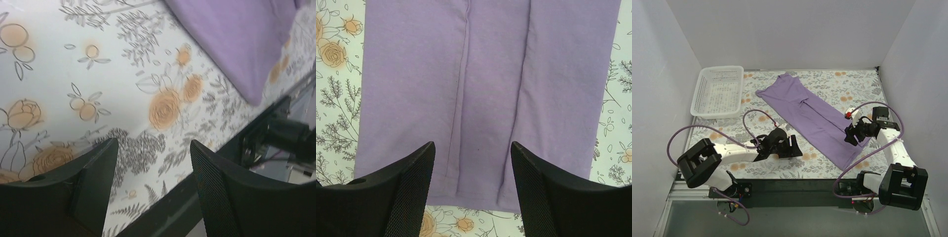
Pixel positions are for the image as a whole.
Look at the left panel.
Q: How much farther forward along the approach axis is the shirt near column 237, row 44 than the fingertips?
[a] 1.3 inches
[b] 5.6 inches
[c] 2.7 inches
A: [b] 5.6 inches
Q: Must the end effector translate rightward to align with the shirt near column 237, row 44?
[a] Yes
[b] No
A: [a] Yes
